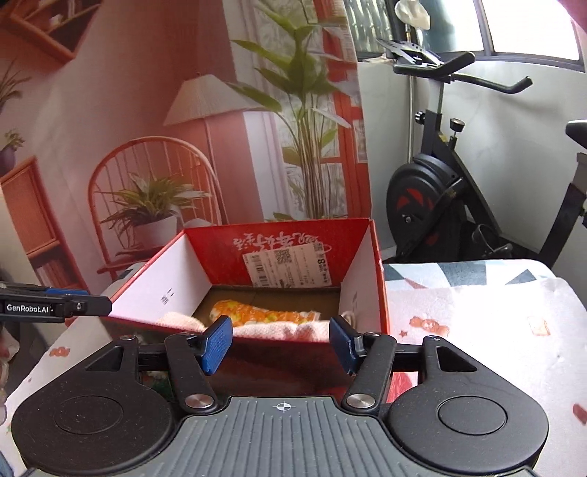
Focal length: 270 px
camera-to-point <336, 104> distance:
29.4 in.
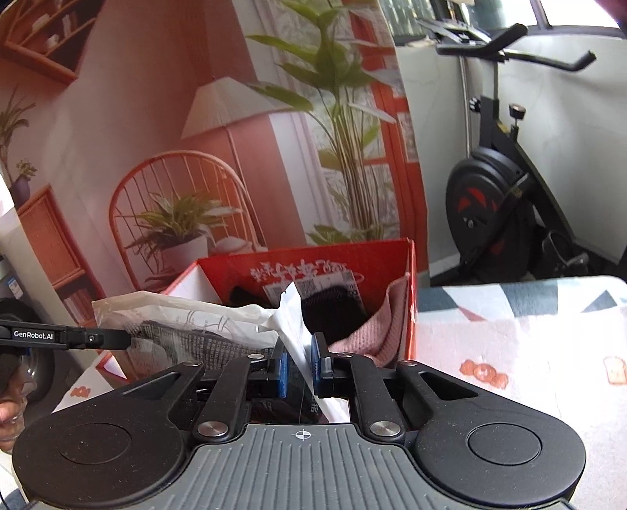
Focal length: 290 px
camera-to-point <424, 40> distance:
34.4 in.
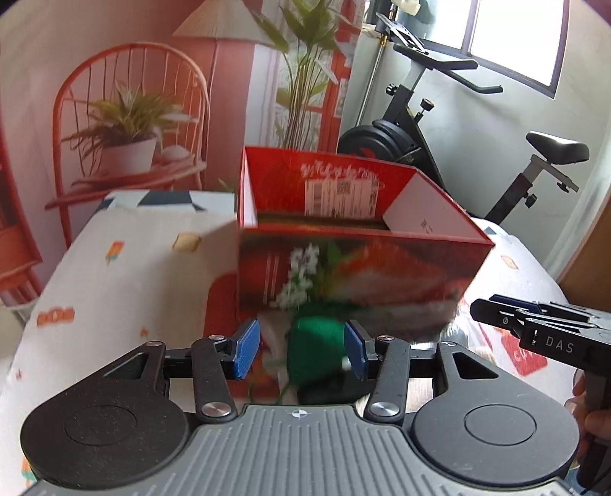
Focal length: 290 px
camera-to-point <344, 268> distance:
11.1 in.
